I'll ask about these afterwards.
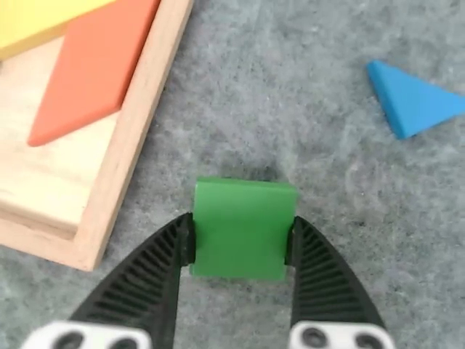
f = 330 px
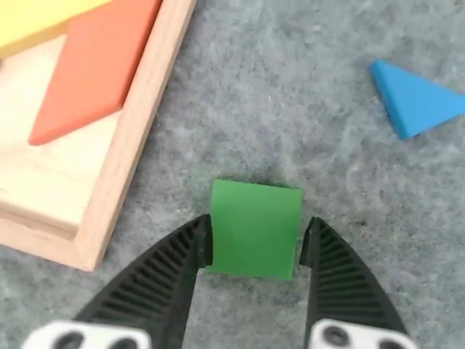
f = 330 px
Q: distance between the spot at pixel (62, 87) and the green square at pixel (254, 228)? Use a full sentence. Between the spot at pixel (62, 87) and the green square at pixel (254, 228), the distance is 9.2 centimetres.
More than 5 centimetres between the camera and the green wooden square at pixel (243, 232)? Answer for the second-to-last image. Yes
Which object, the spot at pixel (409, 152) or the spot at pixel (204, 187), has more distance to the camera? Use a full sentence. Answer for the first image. Depth comparison of the spot at pixel (409, 152) and the spot at pixel (204, 187): the farther is the spot at pixel (409, 152).
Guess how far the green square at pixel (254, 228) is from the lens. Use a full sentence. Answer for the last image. The camera sees the green square at pixel (254, 228) at a depth of 13.2 centimetres.
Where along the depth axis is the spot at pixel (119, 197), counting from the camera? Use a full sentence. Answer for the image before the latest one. Relative to the camera, the spot at pixel (119, 197) sits at a depth of 13.1 centimetres.
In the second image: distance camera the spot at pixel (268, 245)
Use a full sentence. From where the picture was taken, the spot at pixel (268, 245) is about 13.2 centimetres away.
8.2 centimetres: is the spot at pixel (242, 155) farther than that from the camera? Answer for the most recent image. Yes
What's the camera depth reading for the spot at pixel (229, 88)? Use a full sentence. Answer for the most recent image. Along the camera's viewing axis, the spot at pixel (229, 88) is 14.1 centimetres out.
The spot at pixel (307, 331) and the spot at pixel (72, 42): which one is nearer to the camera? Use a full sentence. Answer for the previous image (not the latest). The spot at pixel (307, 331) and the spot at pixel (72, 42) differ in depth, and the closer of them is the spot at pixel (307, 331).
